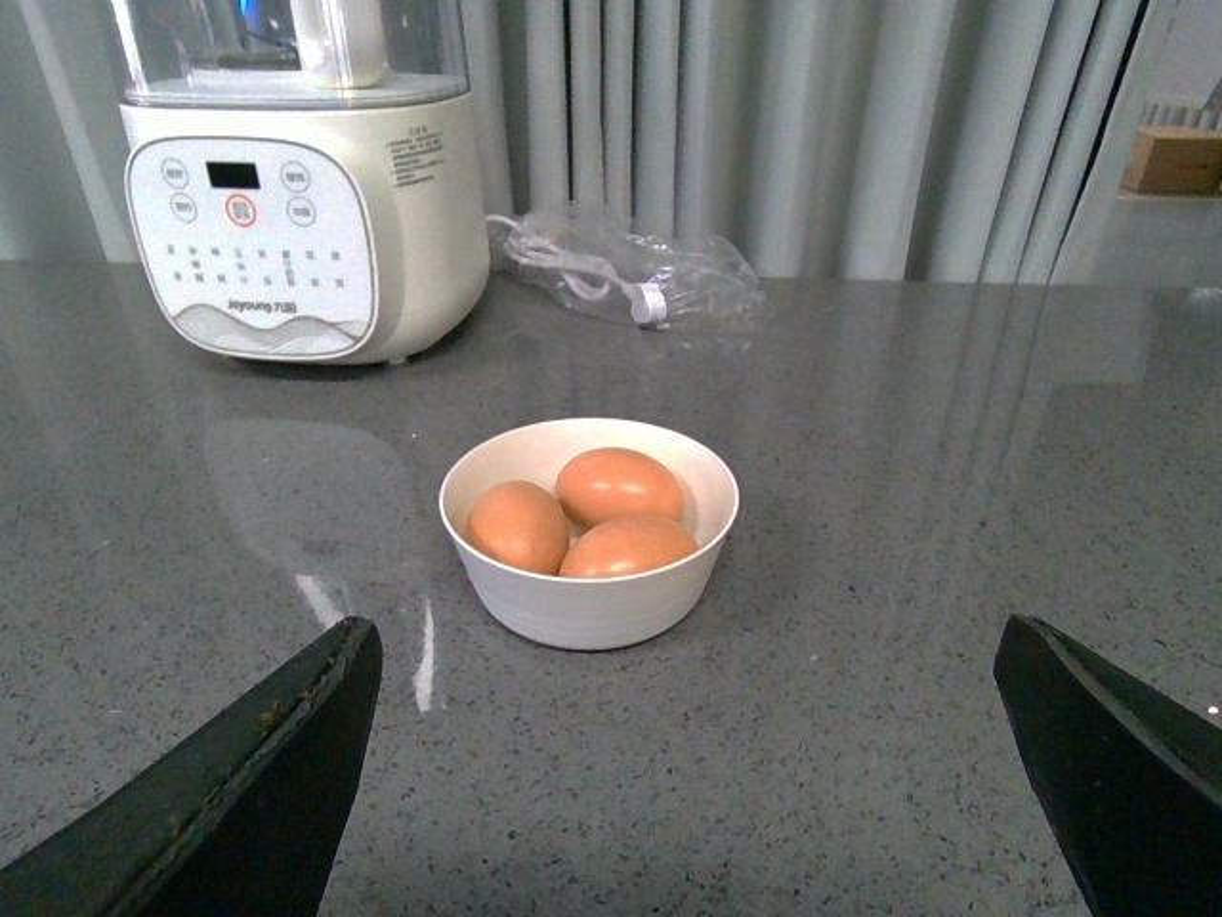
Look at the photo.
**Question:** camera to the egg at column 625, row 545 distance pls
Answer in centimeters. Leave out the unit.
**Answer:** 27.6

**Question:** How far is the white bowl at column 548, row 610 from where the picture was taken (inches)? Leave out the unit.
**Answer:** 10.6

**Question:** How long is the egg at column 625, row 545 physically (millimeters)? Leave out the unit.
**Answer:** 48

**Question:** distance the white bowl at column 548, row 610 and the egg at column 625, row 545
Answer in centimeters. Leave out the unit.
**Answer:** 3.6

